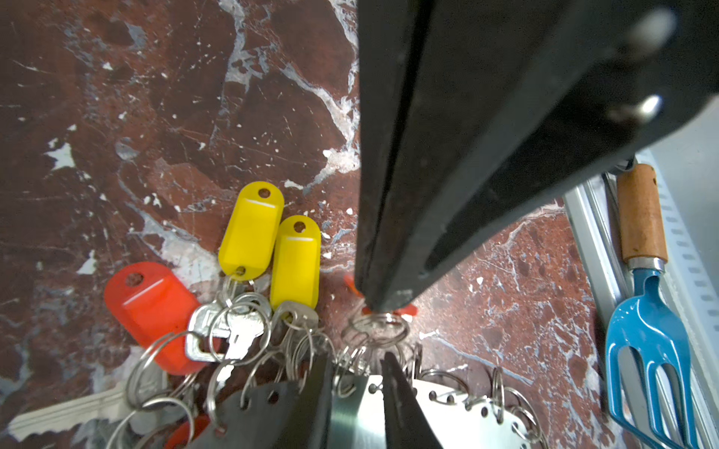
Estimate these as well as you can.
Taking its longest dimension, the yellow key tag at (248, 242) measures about 47 mm.
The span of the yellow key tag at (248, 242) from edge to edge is 22 mm.
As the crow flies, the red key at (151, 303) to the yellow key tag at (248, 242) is 41 mm.
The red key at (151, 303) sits 97 mm from the camera.
